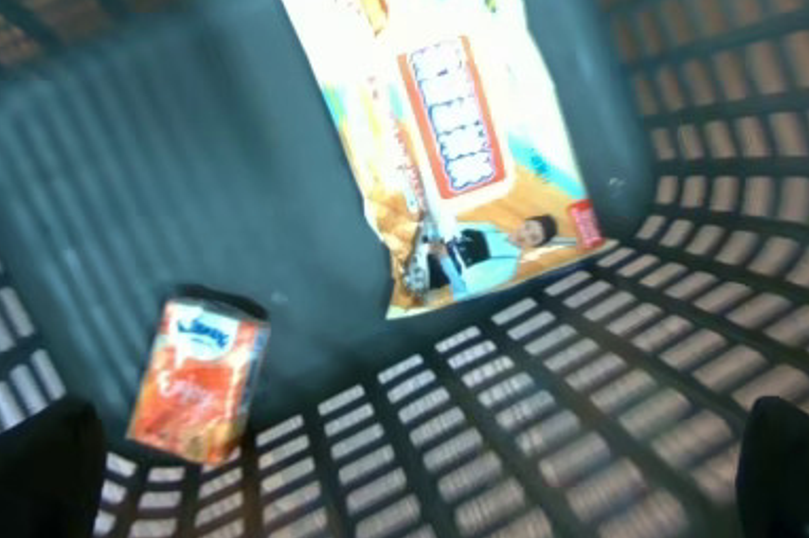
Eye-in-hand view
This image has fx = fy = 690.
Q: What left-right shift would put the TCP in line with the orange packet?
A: 11.0 centimeters left
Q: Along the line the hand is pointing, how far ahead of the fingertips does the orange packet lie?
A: approx. 19.4 centimeters
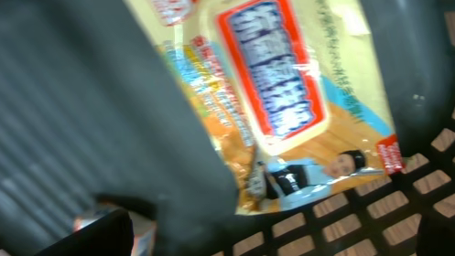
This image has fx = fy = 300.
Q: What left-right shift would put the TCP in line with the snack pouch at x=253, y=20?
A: 0.8 centimeters left
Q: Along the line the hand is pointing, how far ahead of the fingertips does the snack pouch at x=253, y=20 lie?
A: approx. 10.3 centimeters
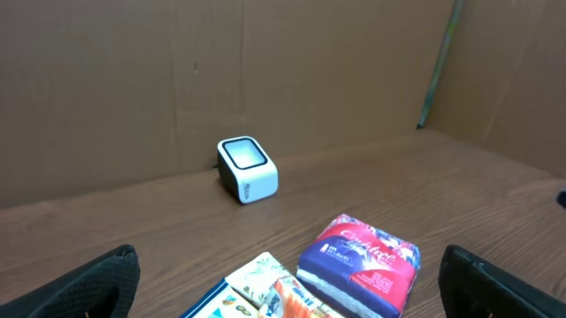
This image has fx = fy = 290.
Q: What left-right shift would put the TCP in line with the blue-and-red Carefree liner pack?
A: 9.4 centimeters right
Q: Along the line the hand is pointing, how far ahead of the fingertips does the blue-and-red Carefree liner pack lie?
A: approx. 19.4 centimeters
